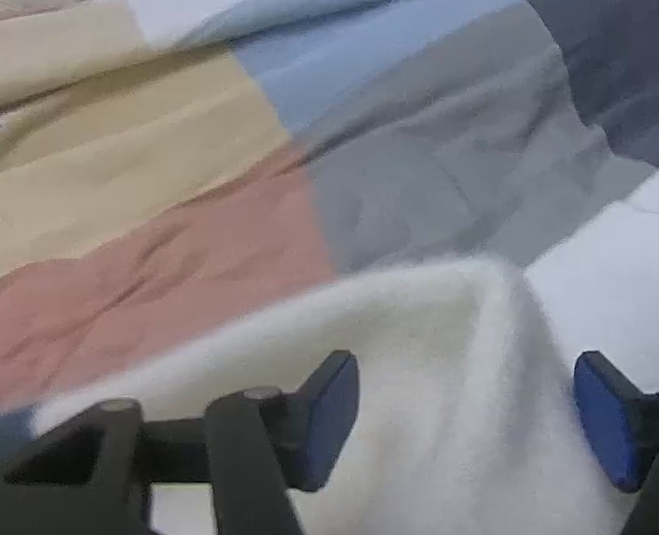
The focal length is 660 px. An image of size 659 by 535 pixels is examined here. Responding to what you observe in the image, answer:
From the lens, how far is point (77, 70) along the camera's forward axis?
48.0 centimetres

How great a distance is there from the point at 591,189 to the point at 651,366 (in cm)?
11.7

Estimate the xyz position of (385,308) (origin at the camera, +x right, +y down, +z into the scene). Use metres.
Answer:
(0.015, 0.011, 0.183)

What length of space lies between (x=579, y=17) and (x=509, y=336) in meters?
0.273

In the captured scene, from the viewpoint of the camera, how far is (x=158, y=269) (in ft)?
1.175

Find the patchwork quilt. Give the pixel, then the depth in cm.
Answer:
[453,85], 36.2 cm

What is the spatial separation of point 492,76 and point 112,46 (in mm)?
297

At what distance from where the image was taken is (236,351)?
0.627 feet

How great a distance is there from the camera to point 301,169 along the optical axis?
14.92 inches

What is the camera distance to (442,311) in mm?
175

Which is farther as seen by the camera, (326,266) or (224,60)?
(224,60)

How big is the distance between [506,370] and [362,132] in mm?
251

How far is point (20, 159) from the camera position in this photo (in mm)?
483

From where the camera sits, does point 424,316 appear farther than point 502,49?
No

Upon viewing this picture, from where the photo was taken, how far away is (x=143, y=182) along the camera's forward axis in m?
0.417

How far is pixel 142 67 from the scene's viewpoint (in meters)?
0.481

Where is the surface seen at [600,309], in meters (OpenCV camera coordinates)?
(0.097, 0.016, 0.225)

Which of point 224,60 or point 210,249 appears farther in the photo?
point 224,60
